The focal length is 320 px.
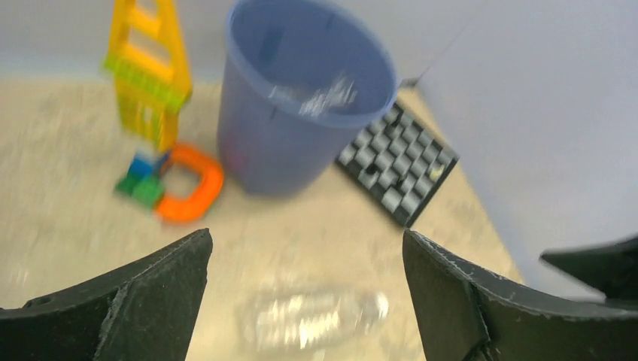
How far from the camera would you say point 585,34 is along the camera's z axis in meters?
0.630

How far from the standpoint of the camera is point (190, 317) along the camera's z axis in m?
0.123

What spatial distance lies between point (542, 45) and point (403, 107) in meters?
0.332

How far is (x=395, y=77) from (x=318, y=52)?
15.5cm

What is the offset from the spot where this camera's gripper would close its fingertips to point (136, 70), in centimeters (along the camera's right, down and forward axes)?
(-19.6, -14.7, 19.9)

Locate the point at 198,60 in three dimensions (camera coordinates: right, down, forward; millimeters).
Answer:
(-255, -249, 652)

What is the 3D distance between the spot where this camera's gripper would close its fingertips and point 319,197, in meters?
0.503

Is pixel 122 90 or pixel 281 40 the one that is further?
pixel 281 40

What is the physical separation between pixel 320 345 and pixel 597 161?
2.097ft

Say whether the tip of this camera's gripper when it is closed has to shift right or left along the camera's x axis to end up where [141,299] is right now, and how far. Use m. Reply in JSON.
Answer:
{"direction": "left", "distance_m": 0.042}

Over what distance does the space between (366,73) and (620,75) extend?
0.489 m

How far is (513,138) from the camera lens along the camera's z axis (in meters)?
0.771

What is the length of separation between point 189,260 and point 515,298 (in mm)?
105

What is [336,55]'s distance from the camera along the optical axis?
0.540 m

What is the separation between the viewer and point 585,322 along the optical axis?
0.158ft

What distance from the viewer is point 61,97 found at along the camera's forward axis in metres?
0.541

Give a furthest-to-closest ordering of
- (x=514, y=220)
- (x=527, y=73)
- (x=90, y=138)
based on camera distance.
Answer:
1. (x=514, y=220)
2. (x=527, y=73)
3. (x=90, y=138)

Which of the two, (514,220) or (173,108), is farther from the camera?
(514,220)

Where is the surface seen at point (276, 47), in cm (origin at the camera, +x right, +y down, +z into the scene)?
(-8.0, -22.7, 54.0)

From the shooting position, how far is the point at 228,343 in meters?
0.466

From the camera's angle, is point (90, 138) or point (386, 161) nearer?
point (90, 138)

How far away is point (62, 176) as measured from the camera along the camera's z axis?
1.585 feet

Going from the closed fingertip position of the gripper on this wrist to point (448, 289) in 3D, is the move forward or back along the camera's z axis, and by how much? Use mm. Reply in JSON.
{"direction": "back", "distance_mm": 52}

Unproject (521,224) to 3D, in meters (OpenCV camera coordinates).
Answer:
(0.479, 0.100, 0.779)

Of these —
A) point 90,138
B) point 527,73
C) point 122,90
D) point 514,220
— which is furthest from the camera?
point 514,220

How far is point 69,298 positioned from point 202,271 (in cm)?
6.0

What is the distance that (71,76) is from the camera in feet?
1.856
